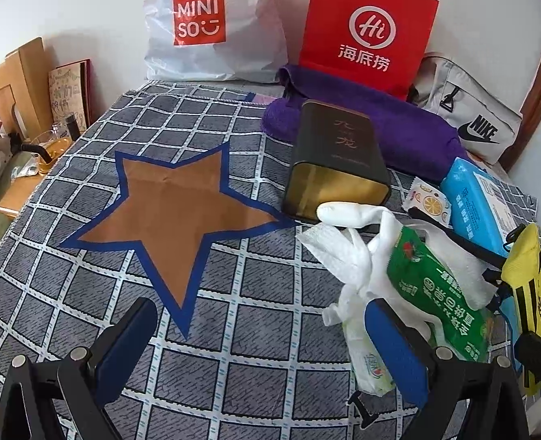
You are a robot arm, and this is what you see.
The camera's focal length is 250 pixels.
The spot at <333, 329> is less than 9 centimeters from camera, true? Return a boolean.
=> false
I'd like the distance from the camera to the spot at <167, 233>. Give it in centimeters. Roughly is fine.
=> 18 centimeters
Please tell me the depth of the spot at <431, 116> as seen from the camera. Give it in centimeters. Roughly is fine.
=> 40 centimeters
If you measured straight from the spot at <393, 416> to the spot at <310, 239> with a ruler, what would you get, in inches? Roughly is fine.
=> 6 inches
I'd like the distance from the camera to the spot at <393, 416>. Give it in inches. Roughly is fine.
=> 5 inches
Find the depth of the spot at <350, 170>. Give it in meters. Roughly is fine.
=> 0.17 meters
